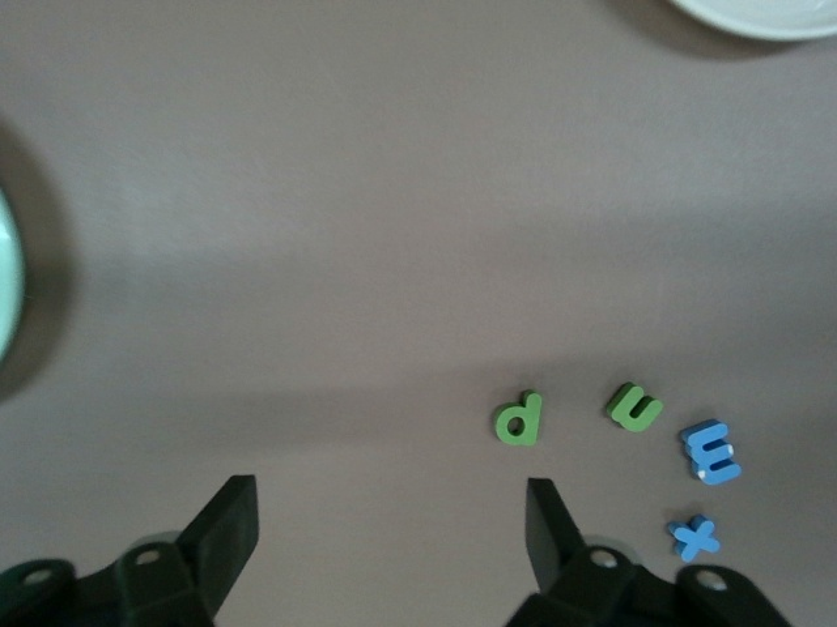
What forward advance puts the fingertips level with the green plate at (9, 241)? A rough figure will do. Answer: Approximately 10 centimetres.
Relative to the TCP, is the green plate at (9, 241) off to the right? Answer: No.
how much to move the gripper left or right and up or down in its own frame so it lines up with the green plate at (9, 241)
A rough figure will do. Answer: Left by 20 centimetres and up by 9 centimetres.
